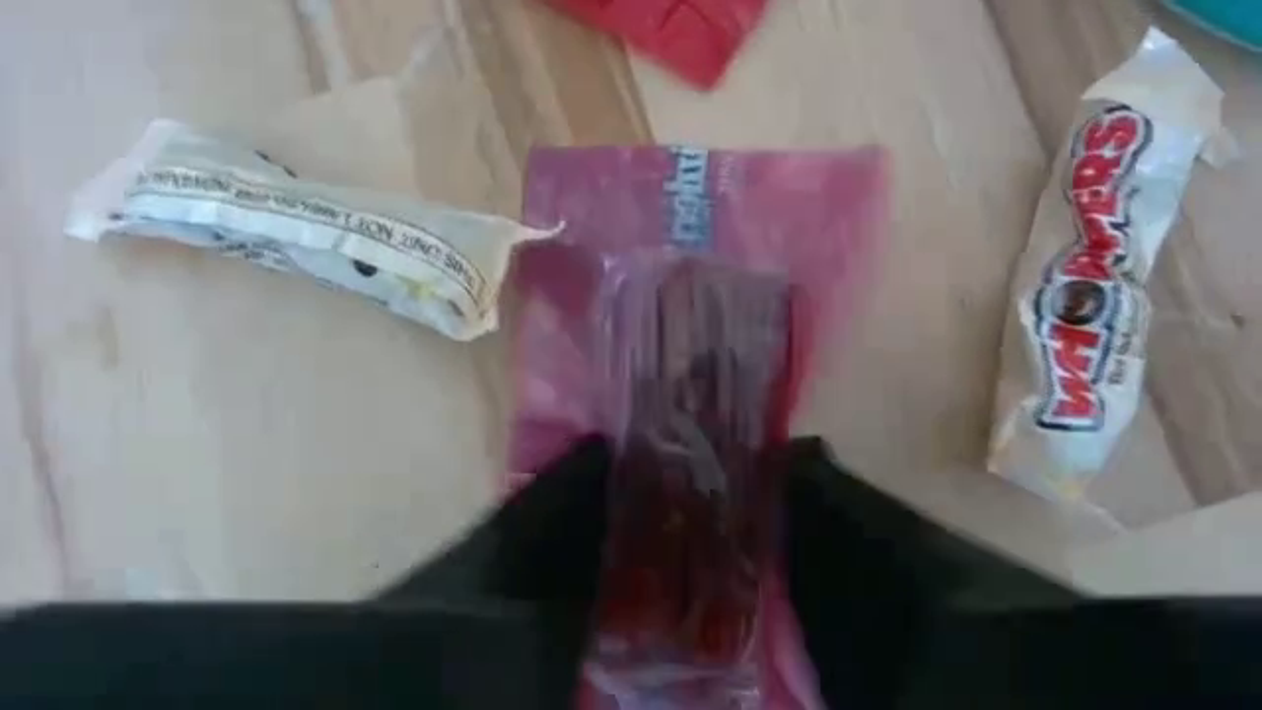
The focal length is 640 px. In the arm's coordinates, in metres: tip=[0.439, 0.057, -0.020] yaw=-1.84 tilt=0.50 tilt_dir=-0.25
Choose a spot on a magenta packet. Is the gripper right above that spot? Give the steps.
Magenta packet: at (681, 375)
Where the gripper would land: (689, 464)
Error right in the image ≈ -0.003 m
Error up in the image ≈ 0.014 m
Image right, in the arm's axes = (cos(yaw), sin(yaw)) = (cos(-1.84), sin(-1.84)) = (-0.266, -0.964)
Image up, in the arm's axes = (-sin(yaw), cos(yaw)) = (0.964, -0.266)
Move = error right · image right + error up · image up = -0.003 · (-0.266, -0.964) + 0.014 · (0.964, -0.266) = (0.014, -0.001) m
Goal = tip + move = (0.439, 0.057) + (0.014, -0.001) = (0.453, 0.056) m
Length of the move = √(0.014² + (-0.001)²) = 0.014 m
Lined up (within 0.02 m)? 0.014 < 0.02, so yes
